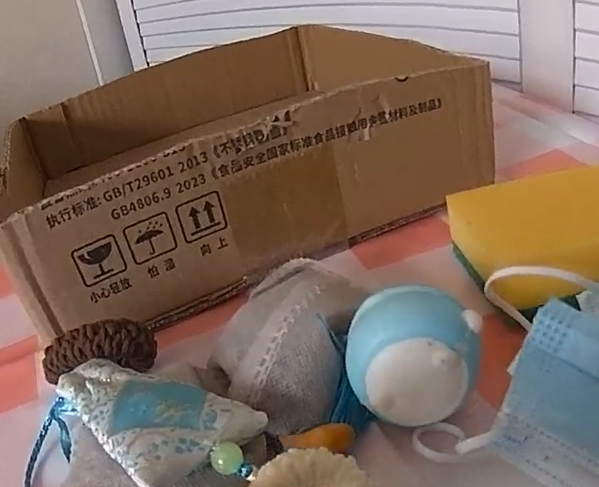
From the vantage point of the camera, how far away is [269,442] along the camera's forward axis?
0.619 feet

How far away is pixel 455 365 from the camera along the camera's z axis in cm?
17.6

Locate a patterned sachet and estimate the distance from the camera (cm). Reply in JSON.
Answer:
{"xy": [152, 426], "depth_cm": 17.0}

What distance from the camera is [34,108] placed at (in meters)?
0.962

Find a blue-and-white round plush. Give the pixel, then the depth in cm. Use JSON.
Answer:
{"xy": [412, 358], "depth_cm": 17.7}

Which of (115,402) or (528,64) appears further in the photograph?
(528,64)

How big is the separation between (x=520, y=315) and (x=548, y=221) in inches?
1.79

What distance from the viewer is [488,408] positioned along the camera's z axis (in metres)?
0.198

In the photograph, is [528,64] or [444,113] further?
[528,64]

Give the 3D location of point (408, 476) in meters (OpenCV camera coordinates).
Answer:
(0.035, 0.073, 0.178)

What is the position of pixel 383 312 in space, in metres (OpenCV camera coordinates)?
(0.027, 0.022, 0.188)

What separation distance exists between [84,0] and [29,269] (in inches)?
35.04

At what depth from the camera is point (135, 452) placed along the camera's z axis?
0.160 meters

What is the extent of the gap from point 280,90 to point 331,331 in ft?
1.137

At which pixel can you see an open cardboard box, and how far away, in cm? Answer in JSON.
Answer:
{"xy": [256, 170], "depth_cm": 26.3}

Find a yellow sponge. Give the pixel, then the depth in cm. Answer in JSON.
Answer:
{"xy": [568, 226], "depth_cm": 23.4}

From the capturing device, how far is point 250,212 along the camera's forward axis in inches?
10.65

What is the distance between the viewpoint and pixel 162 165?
0.799ft

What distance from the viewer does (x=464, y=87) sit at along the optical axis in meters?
0.290

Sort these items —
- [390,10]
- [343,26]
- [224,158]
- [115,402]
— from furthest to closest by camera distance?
[343,26] → [390,10] → [224,158] → [115,402]

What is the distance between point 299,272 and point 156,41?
0.843m
